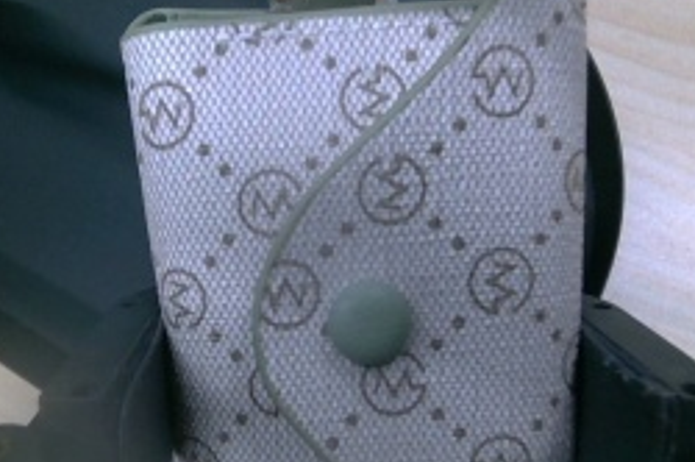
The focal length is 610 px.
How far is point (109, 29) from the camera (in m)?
0.200
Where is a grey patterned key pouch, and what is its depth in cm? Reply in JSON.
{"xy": [371, 335], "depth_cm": 7.4}
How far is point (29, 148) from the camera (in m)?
0.210
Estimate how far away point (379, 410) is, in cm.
7.8
